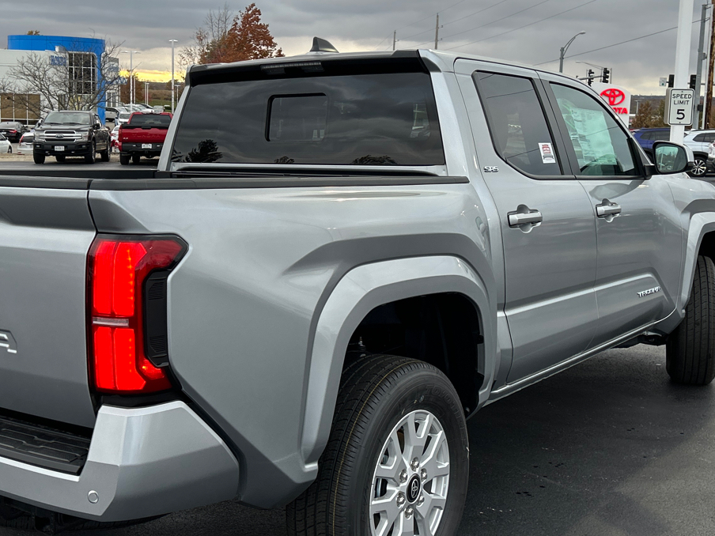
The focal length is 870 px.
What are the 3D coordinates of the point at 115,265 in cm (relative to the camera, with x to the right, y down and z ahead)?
(-58, -1, 205)

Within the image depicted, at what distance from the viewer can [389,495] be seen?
113 inches

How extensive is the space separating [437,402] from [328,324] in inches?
27.3

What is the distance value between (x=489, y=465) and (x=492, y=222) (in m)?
1.46

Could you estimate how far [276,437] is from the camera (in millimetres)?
2410

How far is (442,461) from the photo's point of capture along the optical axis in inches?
123

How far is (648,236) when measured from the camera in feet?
15.4

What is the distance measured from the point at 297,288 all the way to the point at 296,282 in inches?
0.7

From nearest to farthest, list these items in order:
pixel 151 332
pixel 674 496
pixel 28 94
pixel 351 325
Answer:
pixel 151 332
pixel 351 325
pixel 674 496
pixel 28 94

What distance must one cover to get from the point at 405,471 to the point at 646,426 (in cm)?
245

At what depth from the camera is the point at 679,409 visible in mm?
5231

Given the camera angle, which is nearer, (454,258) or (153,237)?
(153,237)

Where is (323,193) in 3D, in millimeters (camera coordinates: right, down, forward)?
(-102, -226, 2597)

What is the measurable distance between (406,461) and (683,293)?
9.57 ft

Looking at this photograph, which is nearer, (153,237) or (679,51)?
(153,237)

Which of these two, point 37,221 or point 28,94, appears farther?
point 28,94

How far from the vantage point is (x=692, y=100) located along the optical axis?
56.7ft

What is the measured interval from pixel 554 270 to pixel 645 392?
2.18 metres

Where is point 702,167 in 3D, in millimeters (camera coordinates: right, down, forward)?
(12563, -3707, 32031)

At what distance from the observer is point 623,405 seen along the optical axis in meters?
5.30

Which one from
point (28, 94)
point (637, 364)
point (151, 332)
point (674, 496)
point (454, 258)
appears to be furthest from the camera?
point (28, 94)

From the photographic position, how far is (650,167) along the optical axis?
4.78m

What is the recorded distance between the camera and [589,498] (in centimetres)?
392
